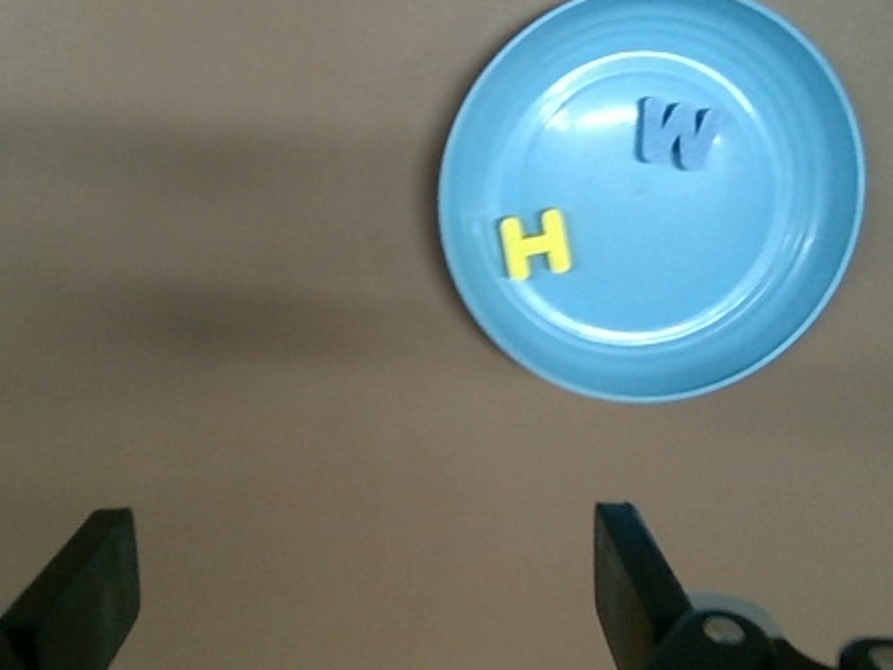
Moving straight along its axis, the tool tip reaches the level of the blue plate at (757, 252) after 22.3 cm.
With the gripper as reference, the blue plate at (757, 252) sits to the right.
